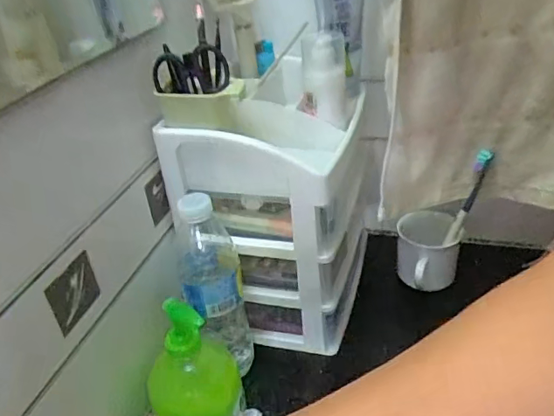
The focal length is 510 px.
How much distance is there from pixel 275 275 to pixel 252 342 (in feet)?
0.288

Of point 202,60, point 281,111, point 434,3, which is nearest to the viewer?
point 434,3

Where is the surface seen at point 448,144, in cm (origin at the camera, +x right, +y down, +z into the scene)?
(18.3, -6.7, 54.6)

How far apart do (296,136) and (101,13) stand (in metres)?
0.317

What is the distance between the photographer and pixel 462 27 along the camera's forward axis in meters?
0.467

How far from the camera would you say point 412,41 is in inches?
18.42

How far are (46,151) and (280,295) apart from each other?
11.13 inches

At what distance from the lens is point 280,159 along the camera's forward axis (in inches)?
18.12

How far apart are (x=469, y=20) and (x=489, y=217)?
12.35 inches

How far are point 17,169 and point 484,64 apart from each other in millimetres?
474

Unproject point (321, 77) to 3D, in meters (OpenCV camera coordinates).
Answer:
(0.045, -0.135, 0.529)

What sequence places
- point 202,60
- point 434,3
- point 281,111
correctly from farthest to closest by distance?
point 281,111 > point 202,60 > point 434,3

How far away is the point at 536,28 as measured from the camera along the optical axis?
447 millimetres

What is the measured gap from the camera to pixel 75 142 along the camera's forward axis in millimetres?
507

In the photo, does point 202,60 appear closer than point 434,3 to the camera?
No

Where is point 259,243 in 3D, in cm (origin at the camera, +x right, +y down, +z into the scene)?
(-1.8, 3.6, 52.8)

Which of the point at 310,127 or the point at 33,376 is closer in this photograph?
the point at 33,376

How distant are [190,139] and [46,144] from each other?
6.09 inches

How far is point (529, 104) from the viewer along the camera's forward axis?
489 millimetres

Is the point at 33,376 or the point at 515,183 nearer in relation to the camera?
the point at 33,376

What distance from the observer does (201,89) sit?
48.3cm

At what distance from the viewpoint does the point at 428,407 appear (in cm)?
26.0

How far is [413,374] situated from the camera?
0.902ft
